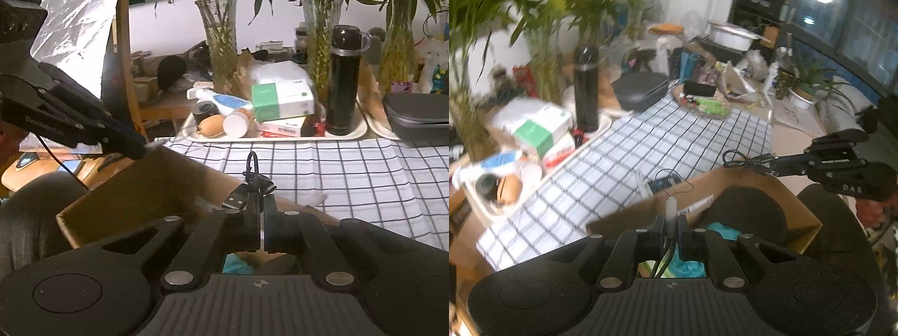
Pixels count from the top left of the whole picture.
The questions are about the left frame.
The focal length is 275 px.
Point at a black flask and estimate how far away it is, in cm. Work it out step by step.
Location: (343, 80)
Edge pixels: (331, 79), (358, 82)
Apparent span = √((358 - 331)² + (82 - 79)²) = 27 px
Real span ≈ 5.7 cm
Distance = focal length × real span / apparent span = 275 × 5.7 / 27 = 58.1 cm
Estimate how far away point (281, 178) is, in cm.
51.0
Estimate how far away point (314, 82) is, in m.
0.692
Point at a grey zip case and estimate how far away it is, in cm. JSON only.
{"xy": [427, 111], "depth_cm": 52.2}
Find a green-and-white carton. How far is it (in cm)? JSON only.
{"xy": [282, 99], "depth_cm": 59.0}
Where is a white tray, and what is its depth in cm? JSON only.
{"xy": [358, 131], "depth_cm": 61.0}
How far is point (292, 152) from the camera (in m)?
0.573
